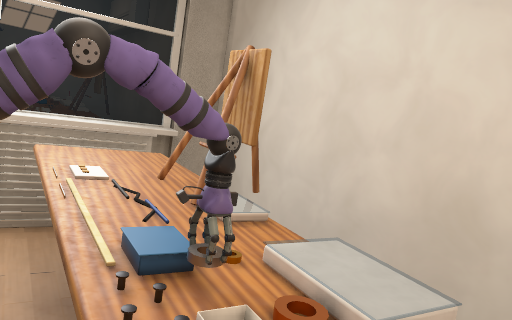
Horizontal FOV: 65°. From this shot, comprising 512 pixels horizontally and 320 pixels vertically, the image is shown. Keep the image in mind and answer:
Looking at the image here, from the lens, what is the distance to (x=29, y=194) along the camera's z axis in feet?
9.87

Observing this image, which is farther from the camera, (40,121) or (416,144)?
(40,121)

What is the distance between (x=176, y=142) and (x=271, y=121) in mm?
1043

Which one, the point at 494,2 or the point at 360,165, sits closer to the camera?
the point at 494,2

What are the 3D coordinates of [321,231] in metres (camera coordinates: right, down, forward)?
(0.395, 0.432, 2.444)

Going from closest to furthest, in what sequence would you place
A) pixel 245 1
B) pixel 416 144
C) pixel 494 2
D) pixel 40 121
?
1. pixel 494 2
2. pixel 416 144
3. pixel 40 121
4. pixel 245 1

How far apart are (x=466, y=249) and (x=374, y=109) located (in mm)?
830

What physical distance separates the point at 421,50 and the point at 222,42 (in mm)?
2101

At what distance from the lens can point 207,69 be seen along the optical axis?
3618mm

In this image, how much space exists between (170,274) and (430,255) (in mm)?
1309

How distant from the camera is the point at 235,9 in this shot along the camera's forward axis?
3.57 meters

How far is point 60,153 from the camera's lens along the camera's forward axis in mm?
2218

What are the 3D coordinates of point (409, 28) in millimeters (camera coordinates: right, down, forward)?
(755, -647, 1991)

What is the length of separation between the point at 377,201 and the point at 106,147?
2162 millimetres

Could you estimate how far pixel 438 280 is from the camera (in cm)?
177.9

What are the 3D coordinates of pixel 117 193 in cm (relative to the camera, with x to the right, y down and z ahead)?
(-55.0, 13.3, 160.7)

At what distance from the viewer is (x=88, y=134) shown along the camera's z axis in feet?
10.28

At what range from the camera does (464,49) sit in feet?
5.71

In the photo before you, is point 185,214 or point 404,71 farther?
point 404,71

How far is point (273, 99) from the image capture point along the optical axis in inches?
117.07

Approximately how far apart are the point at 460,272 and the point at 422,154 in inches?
21.18

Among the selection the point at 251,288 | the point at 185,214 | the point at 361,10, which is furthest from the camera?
the point at 361,10

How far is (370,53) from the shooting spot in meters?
2.20
